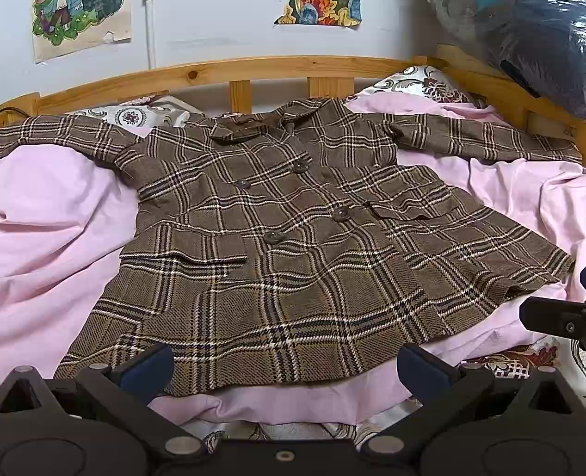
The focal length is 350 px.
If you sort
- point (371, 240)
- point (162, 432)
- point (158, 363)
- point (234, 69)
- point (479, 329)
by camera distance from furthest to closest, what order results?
point (234, 69), point (371, 240), point (479, 329), point (158, 363), point (162, 432)

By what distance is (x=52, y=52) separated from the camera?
24.18 inches

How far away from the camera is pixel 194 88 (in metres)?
0.743

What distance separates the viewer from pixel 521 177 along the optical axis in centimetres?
47.2

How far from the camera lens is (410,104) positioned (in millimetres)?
674

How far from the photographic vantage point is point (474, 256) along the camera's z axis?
0.348m

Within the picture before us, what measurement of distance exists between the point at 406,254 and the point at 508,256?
13.0 cm

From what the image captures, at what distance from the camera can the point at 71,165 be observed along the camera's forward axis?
0.414 metres

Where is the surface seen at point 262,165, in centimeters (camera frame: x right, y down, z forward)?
(-4.7, -11.3, 53.7)

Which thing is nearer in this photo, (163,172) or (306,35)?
(163,172)

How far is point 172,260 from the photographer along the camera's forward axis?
33.9 centimetres

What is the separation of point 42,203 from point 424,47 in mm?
1031

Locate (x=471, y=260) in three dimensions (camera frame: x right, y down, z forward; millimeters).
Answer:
(192, 22, 341)

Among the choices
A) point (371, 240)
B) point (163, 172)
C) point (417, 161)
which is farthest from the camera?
point (417, 161)

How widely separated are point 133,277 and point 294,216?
21.1cm

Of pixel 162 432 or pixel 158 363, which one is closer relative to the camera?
pixel 162 432

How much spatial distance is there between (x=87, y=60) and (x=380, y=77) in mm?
747

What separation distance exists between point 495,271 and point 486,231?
0.084 meters

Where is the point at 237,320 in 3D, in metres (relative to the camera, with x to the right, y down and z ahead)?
(-0.042, 0.063, 0.257)

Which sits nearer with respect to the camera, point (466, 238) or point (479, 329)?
point (479, 329)

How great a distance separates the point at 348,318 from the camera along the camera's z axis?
26.5 cm

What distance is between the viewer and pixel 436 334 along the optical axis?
0.248 meters
